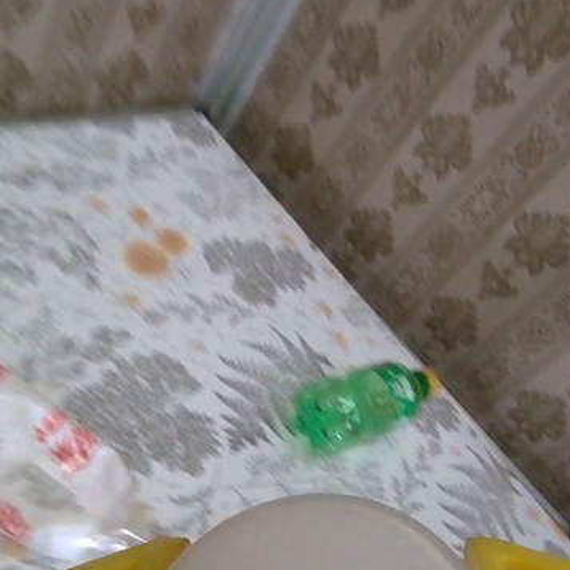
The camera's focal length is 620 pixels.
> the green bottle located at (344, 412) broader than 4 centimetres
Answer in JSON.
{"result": true}
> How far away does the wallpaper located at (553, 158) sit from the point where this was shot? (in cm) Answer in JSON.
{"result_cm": 58.9}
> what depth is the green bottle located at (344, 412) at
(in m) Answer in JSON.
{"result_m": 0.489}
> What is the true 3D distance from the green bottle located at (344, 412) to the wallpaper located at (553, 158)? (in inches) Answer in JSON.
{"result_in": 12.7}
